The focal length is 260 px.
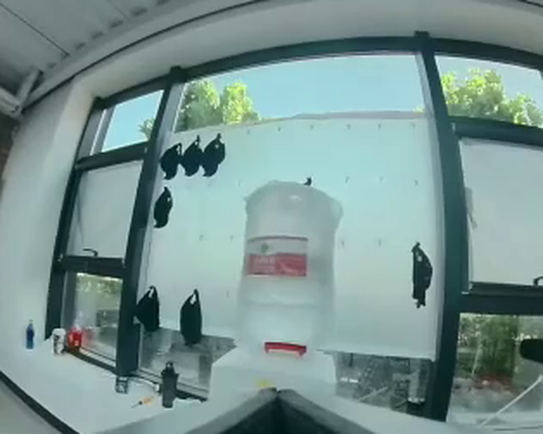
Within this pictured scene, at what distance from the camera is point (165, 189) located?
164.1 centimetres

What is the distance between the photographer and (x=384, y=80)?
56.73 inches

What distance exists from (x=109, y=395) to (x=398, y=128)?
213.8 centimetres

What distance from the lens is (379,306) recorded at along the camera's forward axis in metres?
1.09

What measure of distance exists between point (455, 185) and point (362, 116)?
2.043ft

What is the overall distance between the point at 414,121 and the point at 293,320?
4.142ft

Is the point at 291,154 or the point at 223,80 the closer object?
the point at 291,154

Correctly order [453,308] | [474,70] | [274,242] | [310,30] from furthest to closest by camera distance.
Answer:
[310,30] → [474,70] → [453,308] → [274,242]

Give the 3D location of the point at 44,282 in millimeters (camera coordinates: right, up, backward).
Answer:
(-1891, -480, -1706)

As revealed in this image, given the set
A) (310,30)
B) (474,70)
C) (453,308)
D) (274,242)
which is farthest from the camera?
(310,30)

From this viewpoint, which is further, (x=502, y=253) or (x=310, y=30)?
(x=310, y=30)

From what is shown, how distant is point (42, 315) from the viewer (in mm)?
1635

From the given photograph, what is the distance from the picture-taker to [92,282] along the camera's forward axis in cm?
174.4

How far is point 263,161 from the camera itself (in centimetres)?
149.0

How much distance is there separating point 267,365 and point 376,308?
0.72 metres

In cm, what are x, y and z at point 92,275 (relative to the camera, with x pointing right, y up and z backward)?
(-138.6, -41.7, -174.4)

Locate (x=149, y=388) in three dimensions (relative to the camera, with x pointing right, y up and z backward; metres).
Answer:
(-0.710, -0.964, -1.213)

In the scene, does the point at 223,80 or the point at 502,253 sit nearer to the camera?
the point at 502,253

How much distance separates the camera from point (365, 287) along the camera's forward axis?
44.63 inches

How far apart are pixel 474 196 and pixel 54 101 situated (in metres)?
3.40

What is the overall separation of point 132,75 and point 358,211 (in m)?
2.12

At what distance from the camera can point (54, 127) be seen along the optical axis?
1.90 metres

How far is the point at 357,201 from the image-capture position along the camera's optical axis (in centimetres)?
126.6
